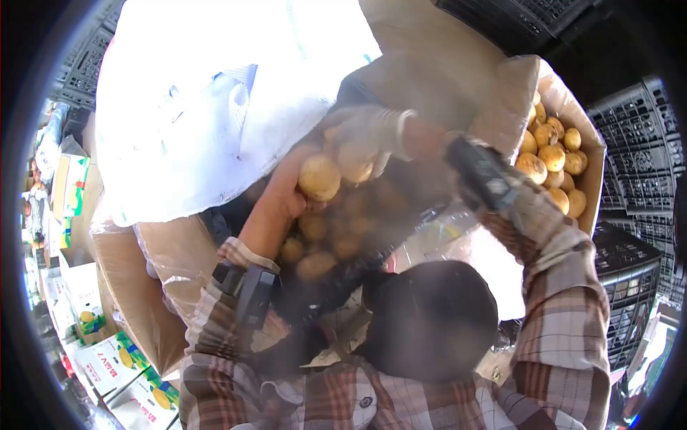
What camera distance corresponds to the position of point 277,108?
0.288 m

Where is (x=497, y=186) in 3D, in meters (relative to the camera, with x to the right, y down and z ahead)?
(0.118, -0.035, 0.153)

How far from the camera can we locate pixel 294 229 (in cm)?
48.6

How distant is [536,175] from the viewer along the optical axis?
299 millimetres

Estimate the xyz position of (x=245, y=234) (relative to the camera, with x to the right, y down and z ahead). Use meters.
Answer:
(-0.139, 0.008, 0.251)

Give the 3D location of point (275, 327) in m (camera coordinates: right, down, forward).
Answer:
(-0.255, 0.316, 0.615)

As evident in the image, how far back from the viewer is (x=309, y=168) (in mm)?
287

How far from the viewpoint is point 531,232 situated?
0.523 ft

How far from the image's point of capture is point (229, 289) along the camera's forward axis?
0.705 feet

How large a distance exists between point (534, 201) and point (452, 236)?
0.155m

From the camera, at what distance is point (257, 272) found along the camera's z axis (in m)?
0.205

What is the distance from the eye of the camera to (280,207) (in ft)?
0.901

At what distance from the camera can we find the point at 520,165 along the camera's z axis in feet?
1.056

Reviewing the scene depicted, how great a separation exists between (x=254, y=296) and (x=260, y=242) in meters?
0.075
